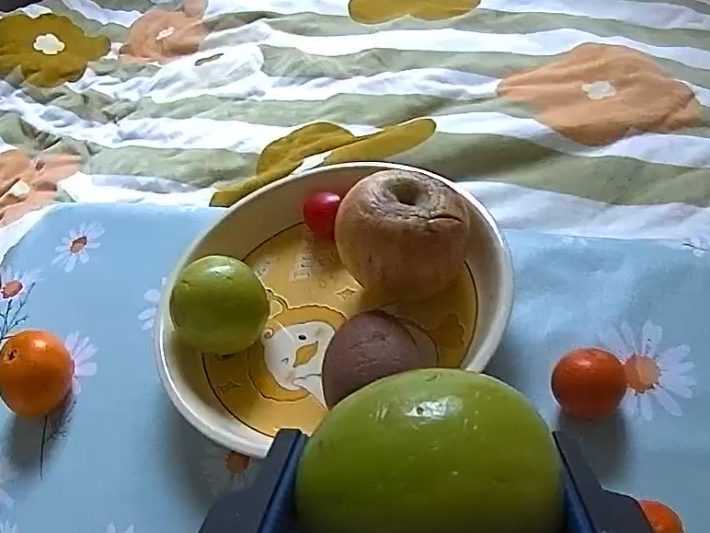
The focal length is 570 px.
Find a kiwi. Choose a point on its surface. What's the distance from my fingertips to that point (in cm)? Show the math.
Where the fingertips would meet: at (426, 460), depth ≈ 12.9 cm
Kiwi: at (371, 361), depth ≈ 25.4 cm
Ahead = object depth - fingertip depth = 25.4 - 12.9 = 12.5 cm
Right of the fingertips ≈ -2.4 cm
Down from the fingertips ≈ -1.1 cm
Total distance = sqrt(ahead^2 + right^2 + down^2) = sqrt(12.5^2 + (-2.4)^2 + (-1.1)^2) = 12.8 cm
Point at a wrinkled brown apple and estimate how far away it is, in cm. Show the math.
Location: (403, 237)
Opposite edges: (335, 237), (468, 237)
Size in pixels = 468 - 335 = 133 px
Real size ≈ 6.7 cm
Depth = focal length * real size / size in pixels = 570 * 6.7 / 133 = 28.7 cm
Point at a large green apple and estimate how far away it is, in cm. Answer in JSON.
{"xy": [428, 494], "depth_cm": 8.7}
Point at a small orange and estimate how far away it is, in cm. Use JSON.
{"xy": [35, 372], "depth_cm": 28.6}
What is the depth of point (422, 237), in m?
0.271
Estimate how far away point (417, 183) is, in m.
0.294
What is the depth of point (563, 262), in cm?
33.1
